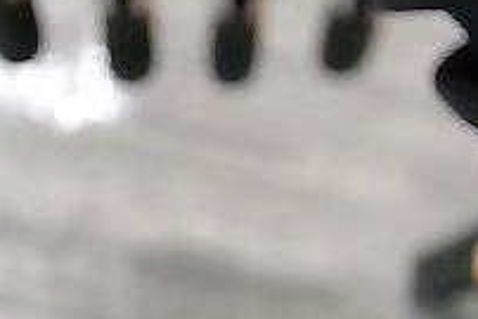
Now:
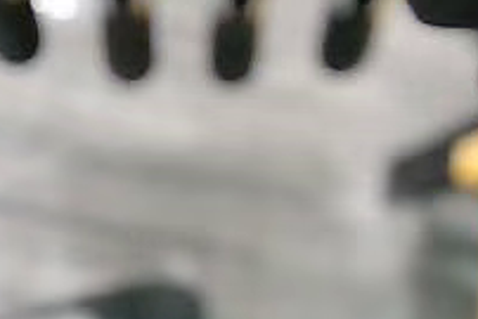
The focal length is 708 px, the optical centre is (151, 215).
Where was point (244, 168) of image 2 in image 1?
[271, 269]
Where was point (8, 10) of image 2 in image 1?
on the gripper
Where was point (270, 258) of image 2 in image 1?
out of view
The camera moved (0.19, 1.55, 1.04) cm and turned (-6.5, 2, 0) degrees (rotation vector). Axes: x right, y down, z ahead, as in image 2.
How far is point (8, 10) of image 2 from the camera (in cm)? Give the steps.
In image 1: it moves with the camera, so can't triangulate
Depth: about 17.4 cm
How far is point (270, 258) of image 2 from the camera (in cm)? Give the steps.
In image 1: out of view, so can't triangulate
Depth: about 57.2 cm
